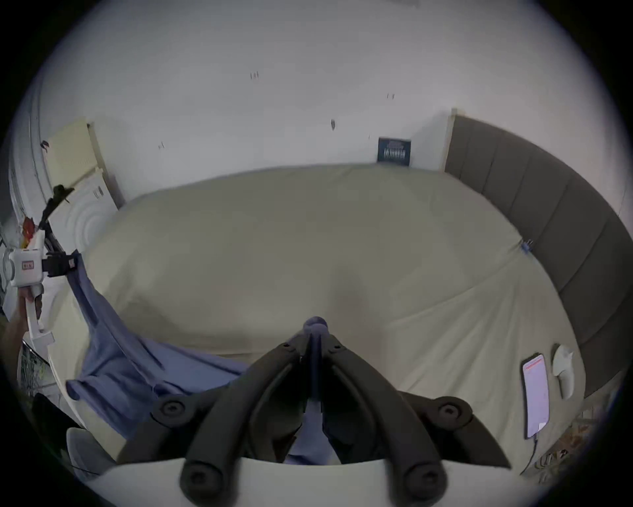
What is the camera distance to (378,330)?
0.280 meters

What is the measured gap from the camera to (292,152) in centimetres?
83.2

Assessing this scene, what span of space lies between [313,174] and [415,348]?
802 mm

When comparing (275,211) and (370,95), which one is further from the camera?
(370,95)

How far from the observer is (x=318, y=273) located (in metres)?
0.378

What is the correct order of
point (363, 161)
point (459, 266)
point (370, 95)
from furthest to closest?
1. point (363, 161)
2. point (370, 95)
3. point (459, 266)

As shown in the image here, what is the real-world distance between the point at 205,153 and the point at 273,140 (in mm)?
382

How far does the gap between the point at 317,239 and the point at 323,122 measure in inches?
25.24

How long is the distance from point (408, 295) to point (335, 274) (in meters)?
0.152

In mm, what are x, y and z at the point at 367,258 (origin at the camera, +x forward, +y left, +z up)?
(403, -112, -9)

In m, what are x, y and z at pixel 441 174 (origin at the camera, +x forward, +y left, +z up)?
(0.772, -0.648, 0.412)

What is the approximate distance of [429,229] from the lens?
47.0cm

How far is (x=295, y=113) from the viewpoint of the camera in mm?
705

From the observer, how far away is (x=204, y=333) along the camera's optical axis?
276 millimetres

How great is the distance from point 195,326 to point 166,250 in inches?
12.15

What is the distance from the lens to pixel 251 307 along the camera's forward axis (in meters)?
0.322

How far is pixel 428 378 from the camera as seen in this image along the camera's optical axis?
0.691 feet

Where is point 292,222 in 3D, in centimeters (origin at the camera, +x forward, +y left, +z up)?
(52.0, 6.8, 8.7)

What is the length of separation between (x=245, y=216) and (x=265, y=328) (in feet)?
1.284

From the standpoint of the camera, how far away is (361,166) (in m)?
0.875

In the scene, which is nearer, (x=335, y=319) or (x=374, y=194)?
(x=335, y=319)

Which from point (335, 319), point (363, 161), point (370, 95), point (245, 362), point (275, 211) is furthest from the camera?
point (363, 161)

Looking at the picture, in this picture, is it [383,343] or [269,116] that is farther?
[269,116]
